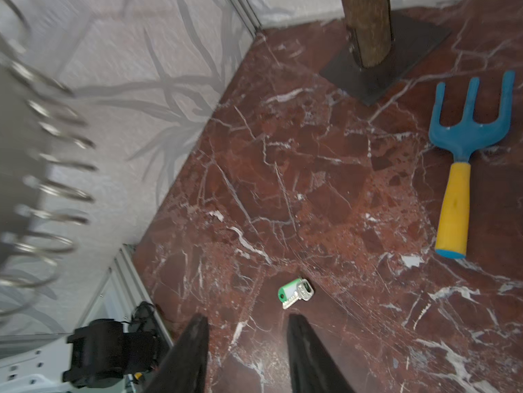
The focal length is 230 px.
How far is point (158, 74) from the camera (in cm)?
59.5
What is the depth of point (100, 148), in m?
0.570
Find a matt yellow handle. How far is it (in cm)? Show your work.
Pixel: (455, 210)
Edges: (450, 257), (459, 162)
Size in the image = sqrt((459 - 450)^2 + (257 - 162)^2) = 95 px
Real size: about 10.4 cm
Distance = focal length * real size / size in the image = 230 * 10.4 / 95 = 25.2 cm
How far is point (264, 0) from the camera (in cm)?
60.8
